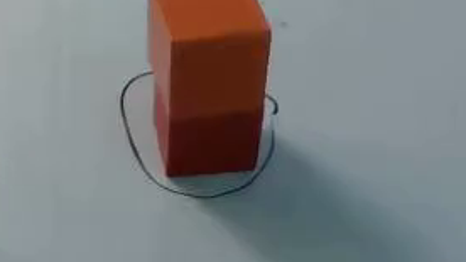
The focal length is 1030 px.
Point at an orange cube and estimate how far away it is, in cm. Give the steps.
Position in the image: (208, 32)
Edges: (154, 73), (265, 73)
Size in pixels = 265 - 154 = 111 px
Actual size ≈ 5.5 cm
Depth = focal length * actual size / size in pixels = 1030 * 5.5 / 111 = 51.0 cm
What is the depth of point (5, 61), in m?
0.623
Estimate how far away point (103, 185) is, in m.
0.552
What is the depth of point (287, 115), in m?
0.596
